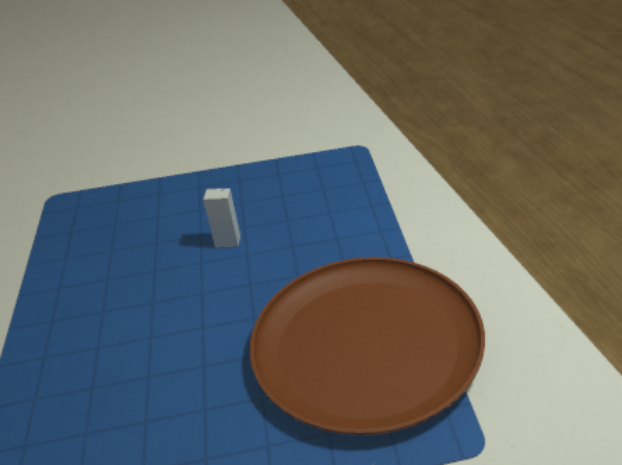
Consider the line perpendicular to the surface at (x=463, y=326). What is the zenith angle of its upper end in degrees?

22

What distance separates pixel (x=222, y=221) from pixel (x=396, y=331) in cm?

17.3

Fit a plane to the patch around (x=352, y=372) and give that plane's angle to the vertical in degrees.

90

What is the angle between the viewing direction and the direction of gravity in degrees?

52

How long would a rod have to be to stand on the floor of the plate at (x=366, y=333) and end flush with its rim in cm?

1.1

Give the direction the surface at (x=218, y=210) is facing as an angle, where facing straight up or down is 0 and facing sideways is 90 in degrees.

90

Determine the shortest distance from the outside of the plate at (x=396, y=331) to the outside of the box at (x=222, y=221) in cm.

7.9

